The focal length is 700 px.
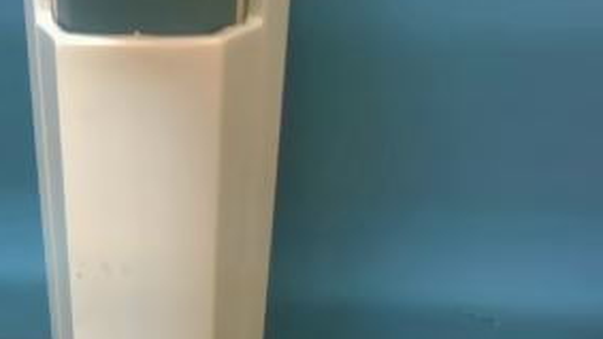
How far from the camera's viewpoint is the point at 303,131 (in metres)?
0.09

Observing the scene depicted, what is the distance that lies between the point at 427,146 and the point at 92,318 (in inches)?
1.89

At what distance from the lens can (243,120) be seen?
2.56 inches

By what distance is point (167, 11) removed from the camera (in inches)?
2.32

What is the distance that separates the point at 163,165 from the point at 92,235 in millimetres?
10

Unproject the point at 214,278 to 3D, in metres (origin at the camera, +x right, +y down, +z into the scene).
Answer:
(-0.009, 0.011, 0.068)

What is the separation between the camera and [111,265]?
0.07 meters

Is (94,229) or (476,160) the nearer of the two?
(94,229)

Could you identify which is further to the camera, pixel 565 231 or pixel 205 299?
pixel 565 231

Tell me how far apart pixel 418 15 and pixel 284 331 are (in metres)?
0.05

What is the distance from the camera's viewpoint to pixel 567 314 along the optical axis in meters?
0.10

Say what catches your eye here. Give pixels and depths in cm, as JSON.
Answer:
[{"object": "white pipette", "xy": [150, 259], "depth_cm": 6.6}]

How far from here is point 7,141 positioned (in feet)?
0.30

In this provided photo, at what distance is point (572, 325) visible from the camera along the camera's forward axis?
4.03 inches

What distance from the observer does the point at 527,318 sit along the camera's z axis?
0.335 ft

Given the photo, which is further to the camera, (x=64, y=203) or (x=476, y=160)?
(x=476, y=160)

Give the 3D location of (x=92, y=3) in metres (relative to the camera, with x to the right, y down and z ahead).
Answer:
(-0.018, -0.014, 0.058)
